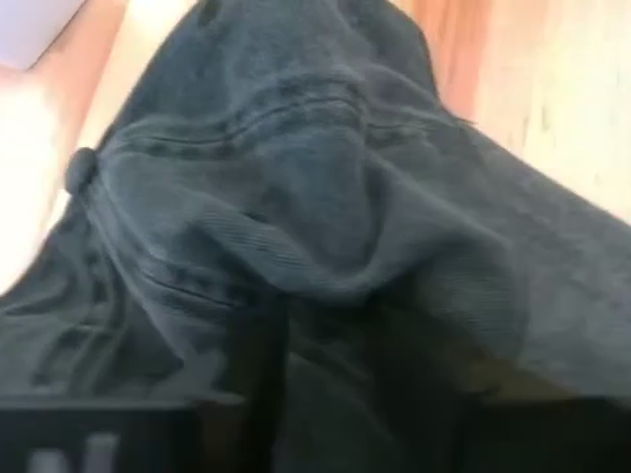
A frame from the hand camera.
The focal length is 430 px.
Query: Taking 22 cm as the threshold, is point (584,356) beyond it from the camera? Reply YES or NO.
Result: NO
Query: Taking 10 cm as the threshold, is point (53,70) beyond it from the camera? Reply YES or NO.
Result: YES
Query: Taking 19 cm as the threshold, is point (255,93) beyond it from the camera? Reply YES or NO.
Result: NO
